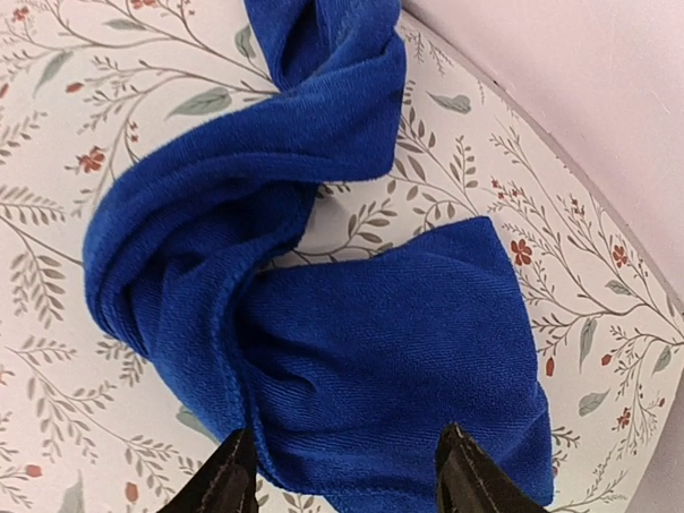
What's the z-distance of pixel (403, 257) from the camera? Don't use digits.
Fifteen centimetres

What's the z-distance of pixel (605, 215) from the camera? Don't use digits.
Twenty-two centimetres

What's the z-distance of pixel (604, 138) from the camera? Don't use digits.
Twenty-one centimetres

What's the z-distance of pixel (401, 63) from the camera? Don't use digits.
Fourteen centimetres

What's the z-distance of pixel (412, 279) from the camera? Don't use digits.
Fifteen centimetres

